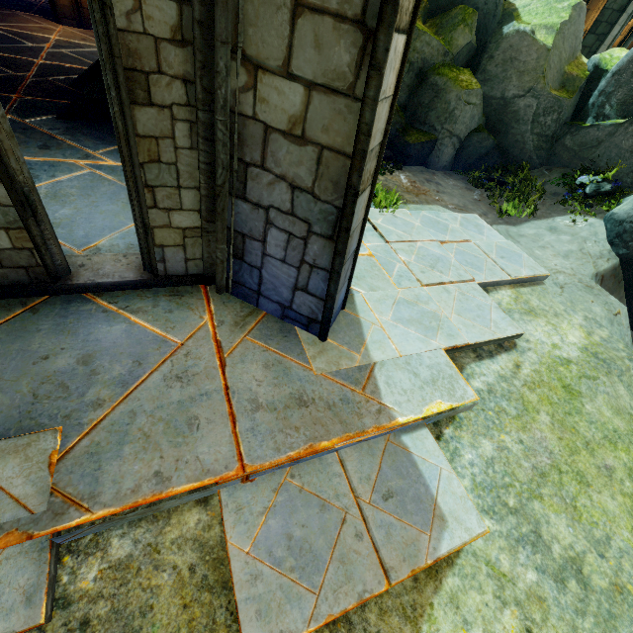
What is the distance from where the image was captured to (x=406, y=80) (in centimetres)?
869

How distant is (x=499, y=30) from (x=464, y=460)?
11.8 m

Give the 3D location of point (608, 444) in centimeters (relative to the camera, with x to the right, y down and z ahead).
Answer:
(367, 161, 398)

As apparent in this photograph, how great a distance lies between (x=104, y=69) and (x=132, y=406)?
2.62 metres

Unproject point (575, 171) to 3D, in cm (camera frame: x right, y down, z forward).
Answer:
(702, -393, 859)

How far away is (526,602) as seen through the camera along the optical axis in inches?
102

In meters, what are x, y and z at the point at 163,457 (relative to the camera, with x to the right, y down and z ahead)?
(-1.22, 1.13, 2.53)

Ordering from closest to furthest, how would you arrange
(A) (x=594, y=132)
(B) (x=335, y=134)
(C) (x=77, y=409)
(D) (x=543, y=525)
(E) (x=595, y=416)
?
(B) (x=335, y=134) < (C) (x=77, y=409) < (D) (x=543, y=525) < (E) (x=595, y=416) < (A) (x=594, y=132)

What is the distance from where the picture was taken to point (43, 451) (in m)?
2.35

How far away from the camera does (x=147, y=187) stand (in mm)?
2908

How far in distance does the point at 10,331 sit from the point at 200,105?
8.85ft

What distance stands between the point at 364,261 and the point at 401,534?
3.63 m

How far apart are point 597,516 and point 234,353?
4.12 metres

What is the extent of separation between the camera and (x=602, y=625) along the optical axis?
2.61m

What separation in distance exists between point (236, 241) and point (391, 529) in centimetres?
305

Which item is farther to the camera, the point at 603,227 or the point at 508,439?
the point at 603,227

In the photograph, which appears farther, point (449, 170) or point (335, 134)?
point (449, 170)

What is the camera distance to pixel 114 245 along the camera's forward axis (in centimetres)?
404

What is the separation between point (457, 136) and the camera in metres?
9.03

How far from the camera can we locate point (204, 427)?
2.76 meters

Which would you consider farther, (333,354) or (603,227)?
(603,227)

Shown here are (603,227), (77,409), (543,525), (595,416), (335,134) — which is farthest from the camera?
(603,227)

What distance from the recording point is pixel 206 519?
250cm
